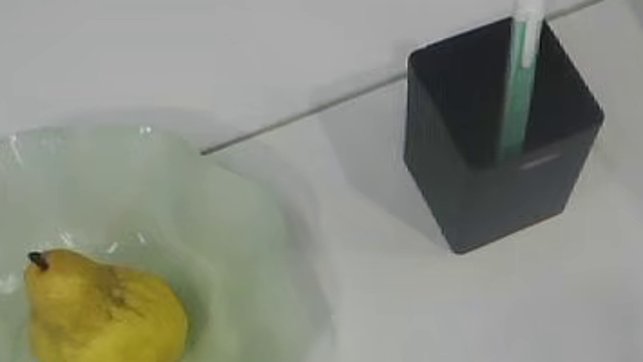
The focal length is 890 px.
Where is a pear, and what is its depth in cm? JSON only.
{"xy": [107, 323], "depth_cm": 40.9}
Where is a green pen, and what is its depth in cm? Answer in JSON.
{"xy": [529, 9], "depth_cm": 44.2}
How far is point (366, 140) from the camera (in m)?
0.533
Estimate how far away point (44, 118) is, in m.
0.523
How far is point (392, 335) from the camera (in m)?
0.486
